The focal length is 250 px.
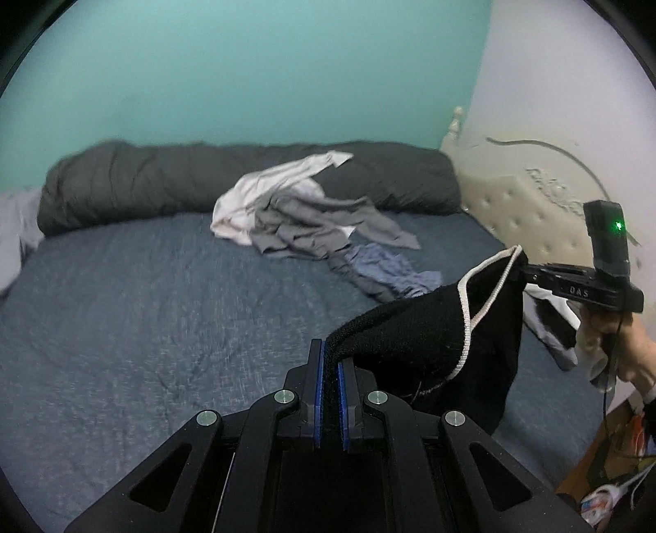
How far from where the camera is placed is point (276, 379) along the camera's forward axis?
16.12 inches

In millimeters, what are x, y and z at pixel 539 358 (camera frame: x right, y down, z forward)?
(636, 242, 537)

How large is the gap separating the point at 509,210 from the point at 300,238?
98.1 cm

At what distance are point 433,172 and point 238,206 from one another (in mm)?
842

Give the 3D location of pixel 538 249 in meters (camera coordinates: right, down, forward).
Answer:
(0.919, -0.125, 0.821)

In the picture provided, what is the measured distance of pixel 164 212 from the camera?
670 mm

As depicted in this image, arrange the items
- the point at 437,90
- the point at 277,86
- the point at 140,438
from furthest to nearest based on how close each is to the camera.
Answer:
the point at 437,90 → the point at 277,86 → the point at 140,438

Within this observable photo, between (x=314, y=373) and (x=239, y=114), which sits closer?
(x=314, y=373)

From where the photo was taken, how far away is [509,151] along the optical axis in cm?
86.5

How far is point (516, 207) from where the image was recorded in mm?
892

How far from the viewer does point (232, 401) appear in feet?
1.166

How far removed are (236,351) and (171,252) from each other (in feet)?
1.189

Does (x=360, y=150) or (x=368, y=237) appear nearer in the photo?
(x=368, y=237)

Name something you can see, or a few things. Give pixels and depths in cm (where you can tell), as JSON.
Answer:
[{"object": "blue-grey bed sheet", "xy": [163, 311], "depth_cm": 45.0}, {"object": "black knit garment", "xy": [426, 340]}]

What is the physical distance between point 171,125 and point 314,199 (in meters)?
0.706

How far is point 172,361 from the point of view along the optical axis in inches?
14.83

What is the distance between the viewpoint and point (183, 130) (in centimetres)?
77.7

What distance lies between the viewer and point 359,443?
6.2cm
